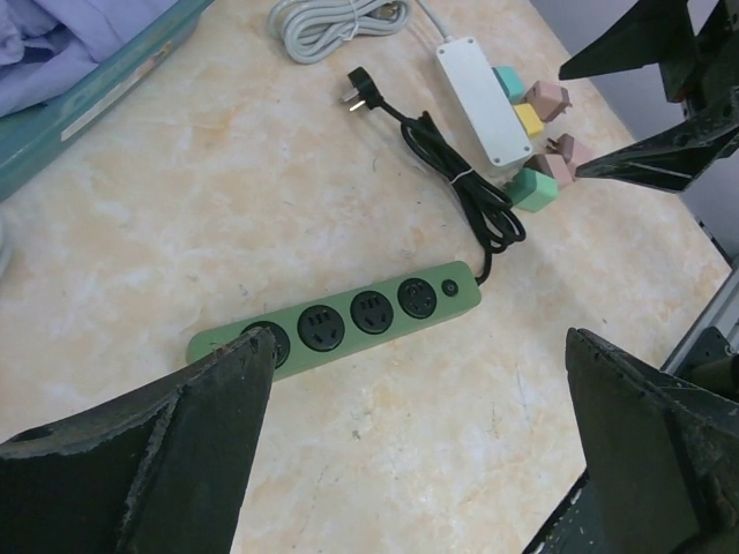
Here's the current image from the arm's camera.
1. For the green strip at (338,327) and the white power strip at (484,84), which is farther from the camera?
The white power strip
2. Depth to the spot at pixel (565,513), please.
Approx. 16.9 inches
3. Depth-wise, the spot at pixel (725,85) or the spot at pixel (450,230): which comes first?
The spot at pixel (725,85)
4. Which of the spot at pixel (259,312) and the spot at pixel (544,222) is the camera farther from?
The spot at pixel (544,222)
